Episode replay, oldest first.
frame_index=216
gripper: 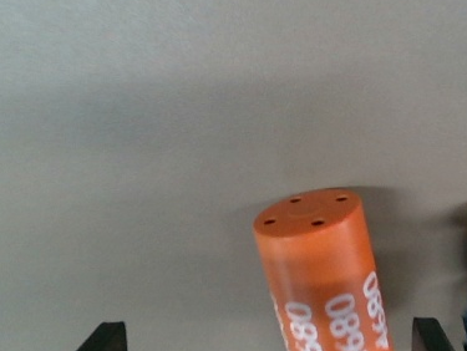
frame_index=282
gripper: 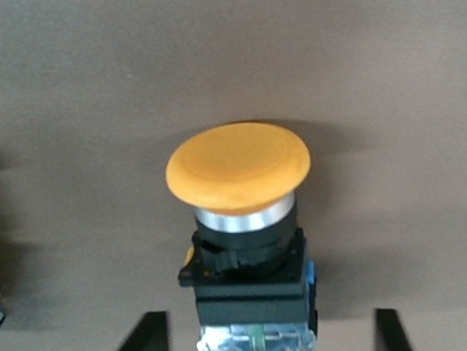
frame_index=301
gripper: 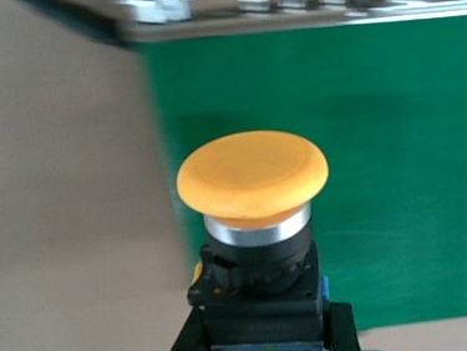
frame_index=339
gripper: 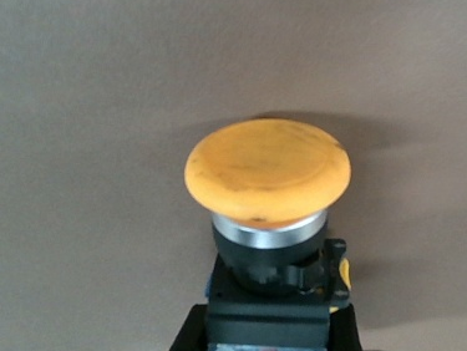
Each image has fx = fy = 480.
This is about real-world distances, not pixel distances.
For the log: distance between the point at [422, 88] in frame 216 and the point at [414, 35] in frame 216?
About 2.2cm, straight-line.

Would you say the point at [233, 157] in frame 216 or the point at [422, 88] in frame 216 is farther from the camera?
That's the point at [233, 157] in frame 216.

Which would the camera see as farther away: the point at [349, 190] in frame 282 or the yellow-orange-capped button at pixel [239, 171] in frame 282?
That would be the point at [349, 190] in frame 282.

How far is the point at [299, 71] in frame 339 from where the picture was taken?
I'd say 12.5cm.

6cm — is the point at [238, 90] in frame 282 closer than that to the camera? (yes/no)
no

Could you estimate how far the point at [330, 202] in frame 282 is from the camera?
15.5cm from the camera.

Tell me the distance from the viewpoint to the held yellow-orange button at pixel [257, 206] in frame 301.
The camera is 11.9cm from the held yellow-orange button at pixel [257, 206] in frame 301.

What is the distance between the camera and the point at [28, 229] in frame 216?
It's 26.1cm away.

